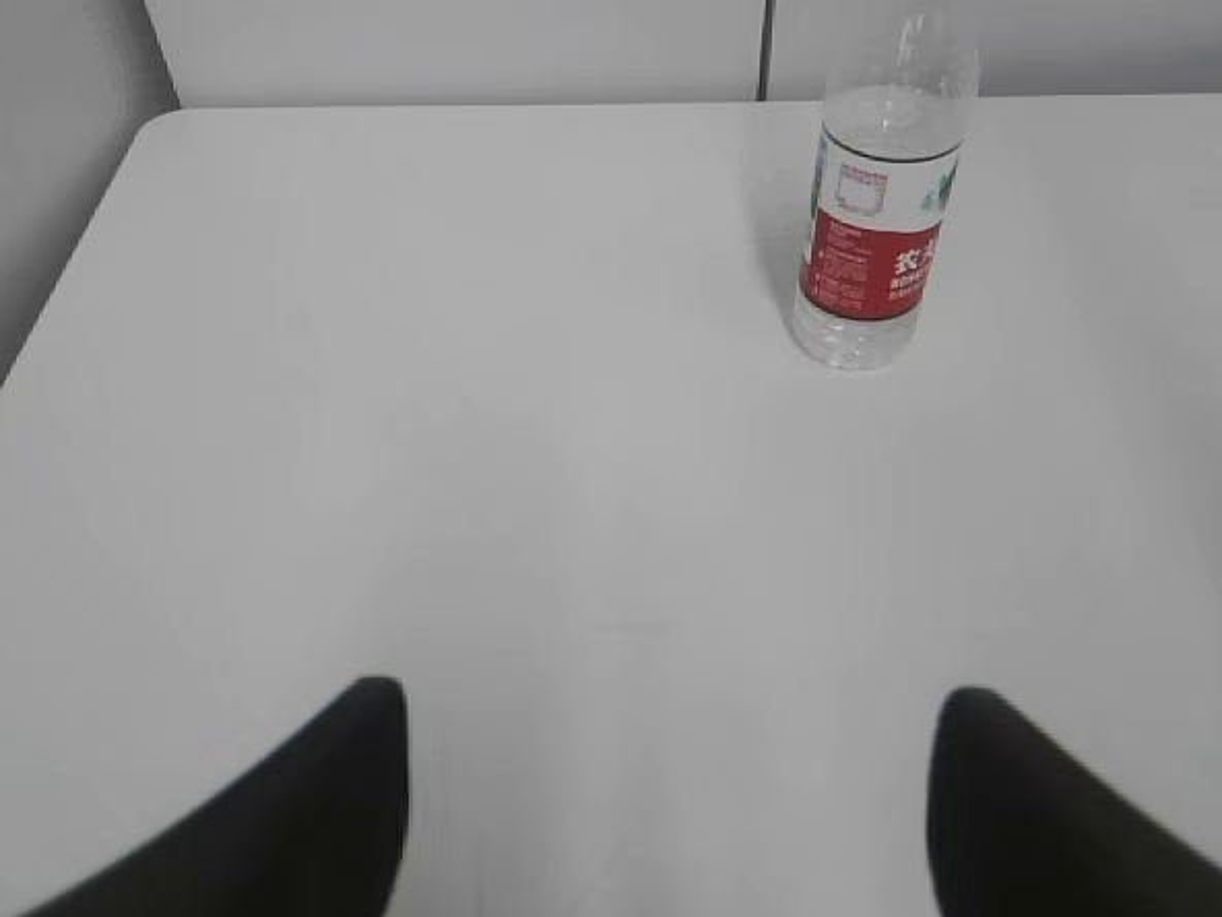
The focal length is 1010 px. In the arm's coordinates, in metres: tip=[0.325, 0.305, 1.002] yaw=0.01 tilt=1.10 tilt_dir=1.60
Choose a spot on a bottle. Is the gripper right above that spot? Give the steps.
Bottle: pixel (882, 217)
Where the gripper would land: below the image
Error right in the image: about 0.085 m
Error up in the image: about 0.321 m
Image right, in the arm's axes = (cos(yaw), sin(yaw)) = (cos(0.01), sin(0.01)) = (1.000, 0.010)
Image up, in the arm's axes = (-sin(yaw), cos(yaw)) = (-0.010, 1.000)
Move = error right * image right + error up * image up = 0.085 * (1.000, 0.010) + 0.321 * (-0.010, 1.000) = (0.082, 0.322) m
Goal = tip + move = (0.325, 0.305) + (0.082, 0.322) = (0.407, 0.627) m
Distance to move = sqrt(0.082^2 + 0.322^2) = 0.332 m
Lined up (within 0.02 m)? 0.332 >= 0.02, so no
